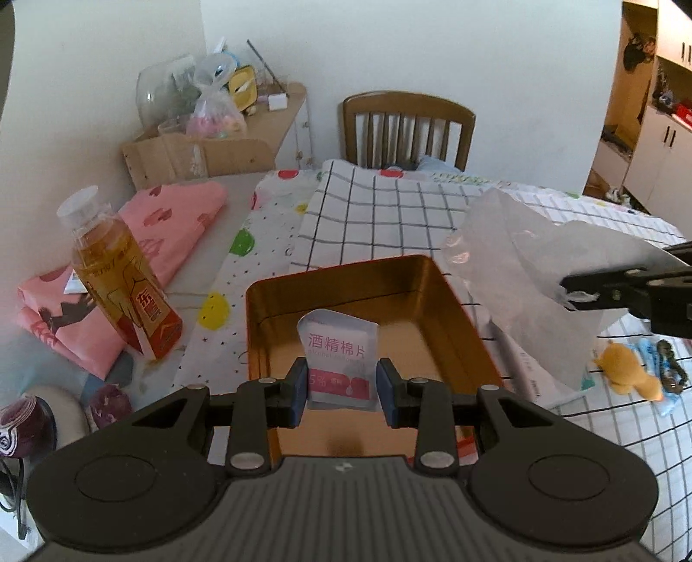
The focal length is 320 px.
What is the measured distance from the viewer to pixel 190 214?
45.5 cm

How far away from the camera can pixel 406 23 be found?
0.81 metres

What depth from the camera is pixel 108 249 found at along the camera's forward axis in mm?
220

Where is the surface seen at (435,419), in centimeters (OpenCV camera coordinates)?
(2.4, 3.4, 7.7)

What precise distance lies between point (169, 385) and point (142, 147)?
0.52 metres

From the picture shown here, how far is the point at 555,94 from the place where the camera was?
911 mm

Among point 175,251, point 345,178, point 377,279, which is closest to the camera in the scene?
point 377,279

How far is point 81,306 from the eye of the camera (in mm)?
342

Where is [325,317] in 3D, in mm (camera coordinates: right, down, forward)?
(-9, 15, 163)

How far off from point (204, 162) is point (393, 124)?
756 millimetres

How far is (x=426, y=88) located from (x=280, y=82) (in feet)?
1.72

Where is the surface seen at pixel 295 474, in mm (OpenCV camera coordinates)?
(-9, 36, 55)

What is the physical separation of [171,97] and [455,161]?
920 millimetres

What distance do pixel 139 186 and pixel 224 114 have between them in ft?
0.83

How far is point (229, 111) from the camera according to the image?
2.071ft

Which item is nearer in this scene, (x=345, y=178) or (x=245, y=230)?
(x=245, y=230)

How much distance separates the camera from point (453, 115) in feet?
3.03

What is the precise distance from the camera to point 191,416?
7.4 cm

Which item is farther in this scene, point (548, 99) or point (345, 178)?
point (548, 99)

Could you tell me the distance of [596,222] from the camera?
47.2cm

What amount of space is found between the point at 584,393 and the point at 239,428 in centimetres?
33.2

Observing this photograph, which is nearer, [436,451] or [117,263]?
[436,451]

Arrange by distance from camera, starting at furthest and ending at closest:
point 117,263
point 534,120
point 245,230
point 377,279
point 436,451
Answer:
1. point 534,120
2. point 245,230
3. point 377,279
4. point 117,263
5. point 436,451
